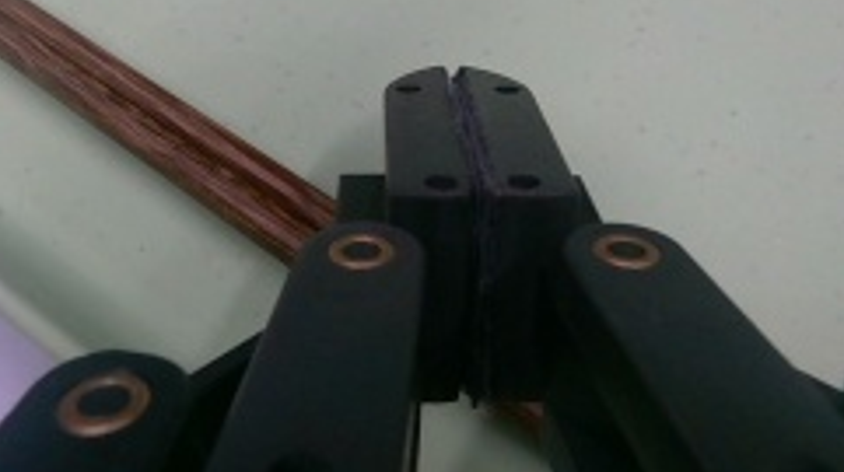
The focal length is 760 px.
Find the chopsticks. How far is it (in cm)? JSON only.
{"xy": [99, 99], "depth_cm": 11.3}
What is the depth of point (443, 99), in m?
0.098
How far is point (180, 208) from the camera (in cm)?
11.3
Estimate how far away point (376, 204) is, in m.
0.086
